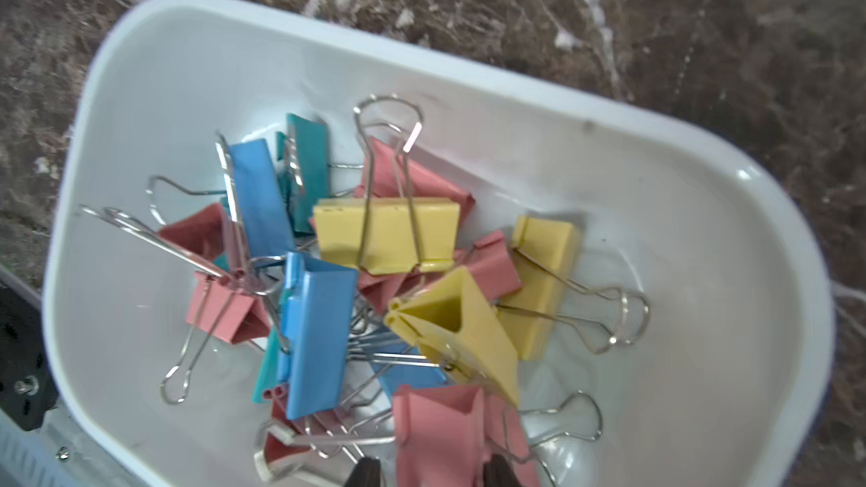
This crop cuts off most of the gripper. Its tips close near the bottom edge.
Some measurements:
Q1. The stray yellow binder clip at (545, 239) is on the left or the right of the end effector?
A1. From the hand's current position, the stray yellow binder clip at (545, 239) is to the right.

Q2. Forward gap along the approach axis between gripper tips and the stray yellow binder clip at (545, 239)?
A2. Ignoring sideways offset, the stray yellow binder clip at (545, 239) is ahead of the fingertips along the gripper's pointing direction by 6 cm.

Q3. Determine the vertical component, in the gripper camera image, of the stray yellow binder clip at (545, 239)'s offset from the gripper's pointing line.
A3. To bring the jaws onto the stray yellow binder clip at (545, 239) vertically in the wrist view, the gripper should travel 4 cm up.

